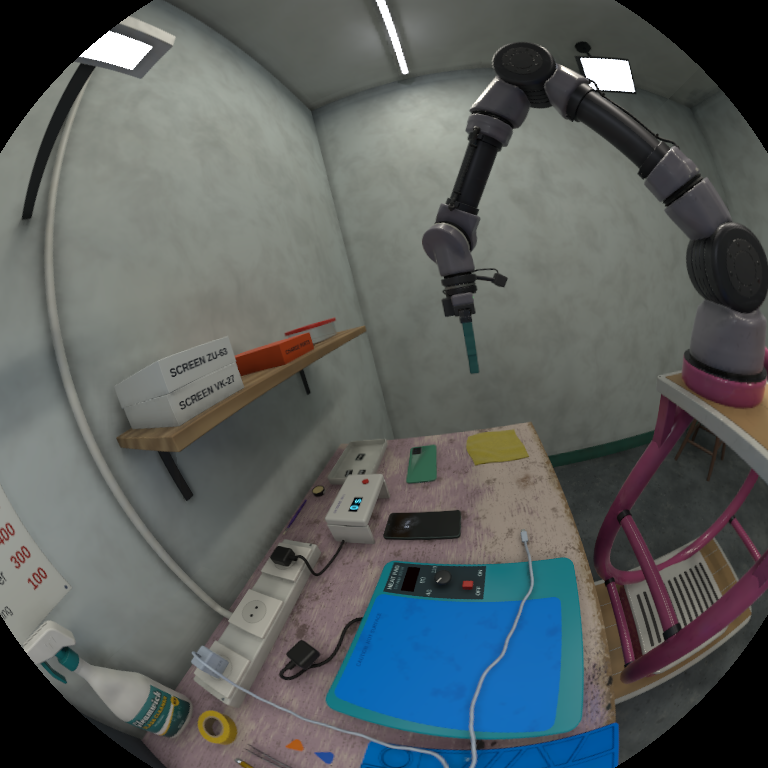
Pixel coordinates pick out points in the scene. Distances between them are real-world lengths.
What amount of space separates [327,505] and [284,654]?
1.293 ft

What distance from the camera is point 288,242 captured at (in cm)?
79.6

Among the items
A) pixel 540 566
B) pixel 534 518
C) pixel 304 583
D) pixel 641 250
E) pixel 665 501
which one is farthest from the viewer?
pixel 641 250

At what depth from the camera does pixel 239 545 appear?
1.454ft

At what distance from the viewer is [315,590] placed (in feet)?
1.260

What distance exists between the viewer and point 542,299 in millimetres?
1166

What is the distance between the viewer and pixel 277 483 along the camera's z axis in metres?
0.612

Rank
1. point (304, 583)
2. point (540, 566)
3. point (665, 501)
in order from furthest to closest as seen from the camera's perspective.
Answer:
point (665, 501), point (304, 583), point (540, 566)

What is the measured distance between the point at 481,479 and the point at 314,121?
6.466ft

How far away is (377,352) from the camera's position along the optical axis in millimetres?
1474

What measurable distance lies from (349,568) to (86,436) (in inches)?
19.47

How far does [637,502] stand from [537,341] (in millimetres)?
1096

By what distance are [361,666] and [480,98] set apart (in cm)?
87.9

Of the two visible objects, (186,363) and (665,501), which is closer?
(186,363)

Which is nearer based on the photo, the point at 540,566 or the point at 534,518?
the point at 540,566

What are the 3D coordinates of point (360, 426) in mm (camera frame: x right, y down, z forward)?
(-104, 188, 1178)

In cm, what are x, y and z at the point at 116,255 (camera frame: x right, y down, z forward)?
(-45.1, -21.7, 25.5)

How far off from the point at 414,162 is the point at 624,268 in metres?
1.271

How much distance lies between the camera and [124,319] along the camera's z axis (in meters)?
0.287

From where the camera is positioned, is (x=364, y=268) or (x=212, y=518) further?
(x=364, y=268)

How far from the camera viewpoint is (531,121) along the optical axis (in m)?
0.796

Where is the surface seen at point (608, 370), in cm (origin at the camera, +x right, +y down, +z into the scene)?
(129.5, -7.8, 117.9)

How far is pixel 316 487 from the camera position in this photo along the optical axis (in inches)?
27.18
